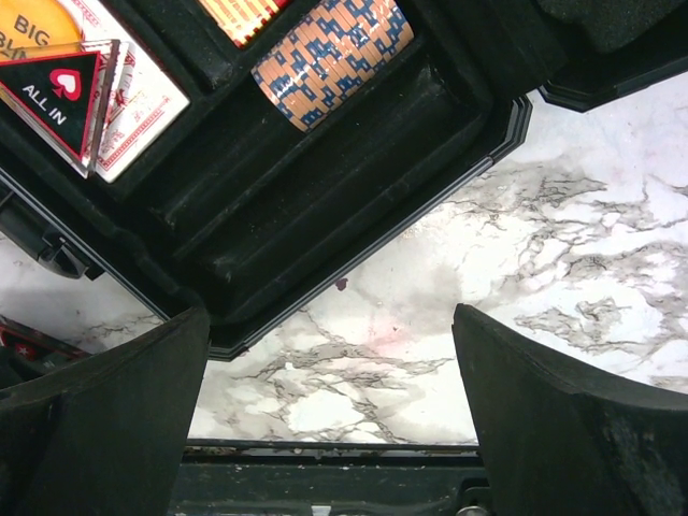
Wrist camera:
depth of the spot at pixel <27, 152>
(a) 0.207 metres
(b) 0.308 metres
(a)

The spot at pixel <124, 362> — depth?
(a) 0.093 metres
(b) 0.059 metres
(a)

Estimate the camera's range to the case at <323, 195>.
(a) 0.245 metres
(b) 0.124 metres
(a)

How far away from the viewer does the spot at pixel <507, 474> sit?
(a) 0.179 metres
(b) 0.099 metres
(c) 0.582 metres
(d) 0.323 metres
(b)

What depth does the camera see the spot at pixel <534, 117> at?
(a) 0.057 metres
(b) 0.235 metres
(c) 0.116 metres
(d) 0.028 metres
(b)

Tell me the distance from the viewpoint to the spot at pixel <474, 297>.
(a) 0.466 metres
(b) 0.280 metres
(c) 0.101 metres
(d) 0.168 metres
(b)

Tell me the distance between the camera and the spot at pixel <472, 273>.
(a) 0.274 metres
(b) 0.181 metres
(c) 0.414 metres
(a)

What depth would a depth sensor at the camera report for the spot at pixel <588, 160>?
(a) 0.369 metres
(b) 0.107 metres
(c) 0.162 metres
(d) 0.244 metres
(d)

